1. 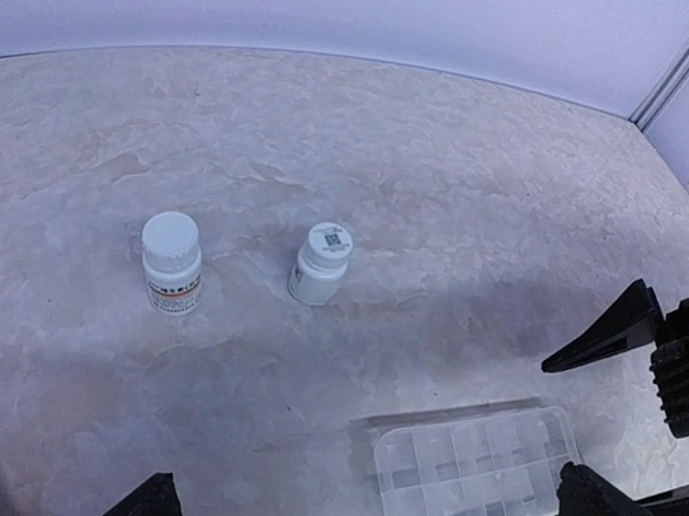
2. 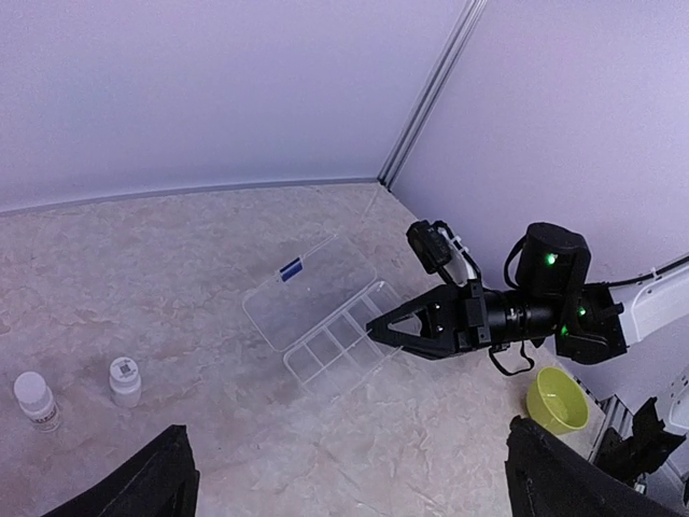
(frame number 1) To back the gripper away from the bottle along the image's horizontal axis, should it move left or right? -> right
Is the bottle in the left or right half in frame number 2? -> left
